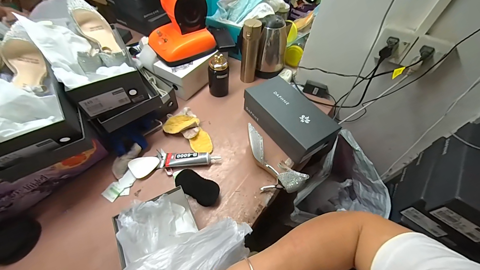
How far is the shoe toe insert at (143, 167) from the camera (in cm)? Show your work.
Edge pixels: (127, 163), (159, 163)
Actual span ≈ 9.3 cm
Apparent span = 159 − 127 = 32 px
Focal length ≈ 200 px
Depth = focal length × actual span / apparent span = 200 × 9.3 / 32 = 58.1 cm
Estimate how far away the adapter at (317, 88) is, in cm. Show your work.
Edge pixels: (303, 86), (328, 94)
Actual span ≈ 10.7 cm
Apparent span = √((328 − 303)² + (94 − 86)²) = 26 px
Depth = focal length × actual span / apparent span = 200 × 10.7 / 26 = 82.3 cm
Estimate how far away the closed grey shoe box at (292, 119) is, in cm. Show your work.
Edge pixels: (261, 82), (329, 150)
Actual span ≈ 32.9 cm
Apparent span = √((329 − 261)² + (150 − 82)²) = 96 px
Depth = focal length × actual span / apparent span = 200 × 32.9 / 96 = 68.5 cm
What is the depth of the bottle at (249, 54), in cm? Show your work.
Edge pixels: (253, 18), (244, 82)
Actual span ≈ 25.7 cm
Apparent span = √((253 − 244)² + (82 − 18)²) = 65 px
Depth = focal length × actual span / apparent span = 200 × 25.7 / 65 = 79.1 cm
